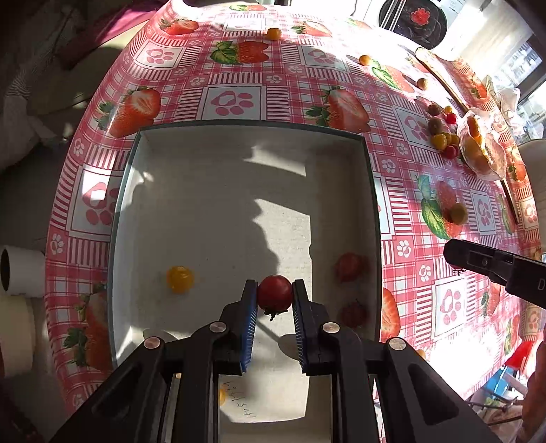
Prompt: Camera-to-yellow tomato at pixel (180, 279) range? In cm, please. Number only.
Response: 14.9

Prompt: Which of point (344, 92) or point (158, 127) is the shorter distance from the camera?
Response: point (158, 127)

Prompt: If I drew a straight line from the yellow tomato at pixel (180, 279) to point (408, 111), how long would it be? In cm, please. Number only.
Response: 36.5

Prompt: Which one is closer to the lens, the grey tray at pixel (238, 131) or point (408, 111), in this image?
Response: grey tray at pixel (238, 131)

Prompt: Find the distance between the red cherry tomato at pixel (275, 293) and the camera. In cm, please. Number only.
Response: 11.4

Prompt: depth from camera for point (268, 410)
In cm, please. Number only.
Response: 14.0

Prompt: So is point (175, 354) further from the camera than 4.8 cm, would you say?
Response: yes

